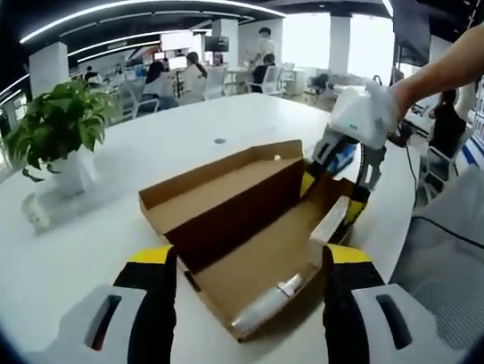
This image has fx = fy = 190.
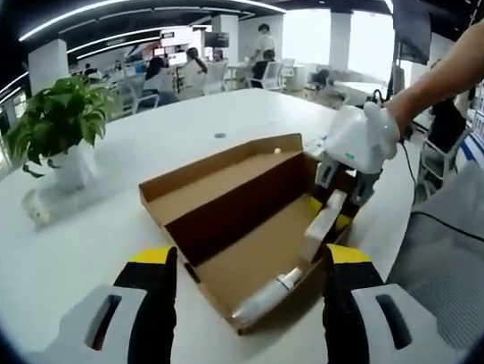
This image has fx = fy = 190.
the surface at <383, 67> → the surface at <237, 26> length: 510.2 centimeters
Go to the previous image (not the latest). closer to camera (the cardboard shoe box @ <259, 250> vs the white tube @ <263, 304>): the white tube
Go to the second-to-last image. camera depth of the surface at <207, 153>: 55.9 centimeters
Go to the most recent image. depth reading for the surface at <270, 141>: 43.3 centimeters
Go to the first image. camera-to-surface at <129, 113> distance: 201.9 centimeters
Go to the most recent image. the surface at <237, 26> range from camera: 511.5 centimeters
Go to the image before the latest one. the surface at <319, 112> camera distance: 93.2 centimeters
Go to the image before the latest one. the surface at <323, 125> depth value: 75.8 centimeters
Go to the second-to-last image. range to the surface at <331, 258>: 9.2 centimeters
